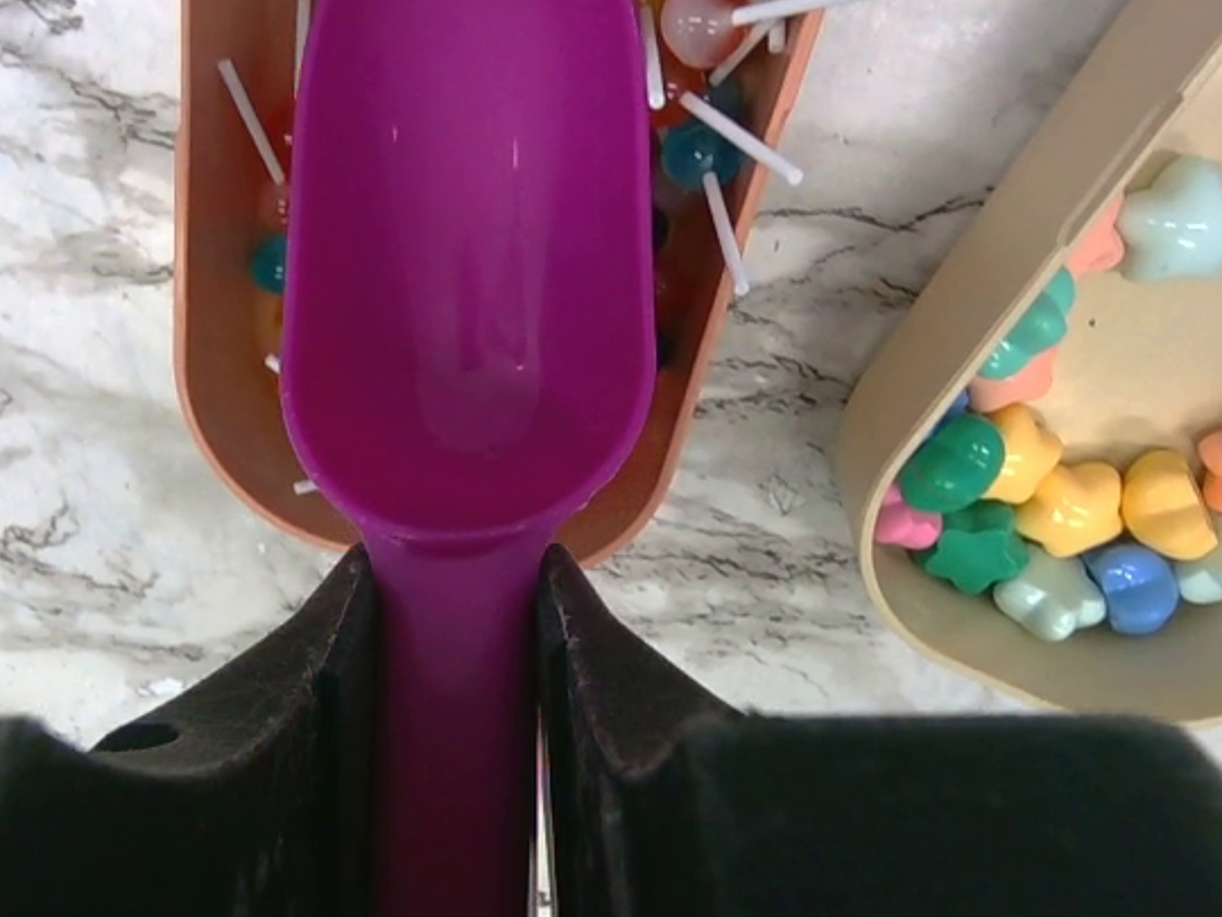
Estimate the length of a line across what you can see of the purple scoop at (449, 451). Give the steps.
Physical size ≈ 4.7 cm
Opposite edges: (294, 443), (621, 460)
Apparent size = sqrt((621 - 294)^2 + (460 - 443)^2) = 327 px
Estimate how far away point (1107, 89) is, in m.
0.15
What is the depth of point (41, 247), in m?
0.22
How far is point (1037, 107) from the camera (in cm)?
17.1
